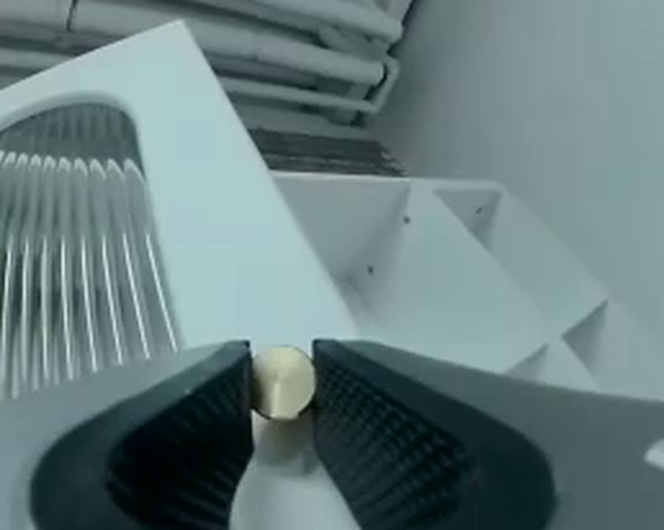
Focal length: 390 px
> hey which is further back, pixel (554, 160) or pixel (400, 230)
I'd go with pixel (554, 160).
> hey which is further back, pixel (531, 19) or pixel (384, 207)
I'd go with pixel (531, 19).
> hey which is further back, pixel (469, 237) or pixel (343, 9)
I'd go with pixel (343, 9).
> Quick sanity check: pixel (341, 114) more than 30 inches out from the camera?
Yes.
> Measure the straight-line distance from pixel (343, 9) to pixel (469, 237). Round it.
About 31 inches, straight-line.
